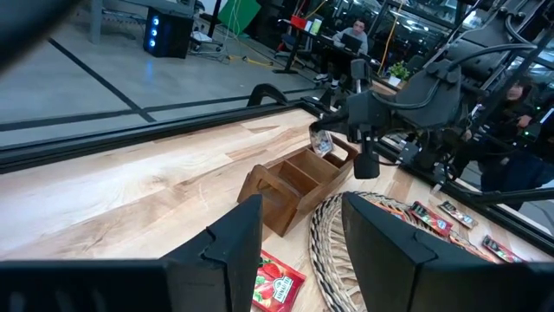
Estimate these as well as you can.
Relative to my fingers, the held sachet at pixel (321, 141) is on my right.
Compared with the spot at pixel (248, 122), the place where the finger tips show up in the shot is lower.
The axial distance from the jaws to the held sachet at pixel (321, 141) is 0.376 m.
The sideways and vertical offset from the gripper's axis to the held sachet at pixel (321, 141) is 0.063 m right and 0.084 m down.
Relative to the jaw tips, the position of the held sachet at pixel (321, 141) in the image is higher.
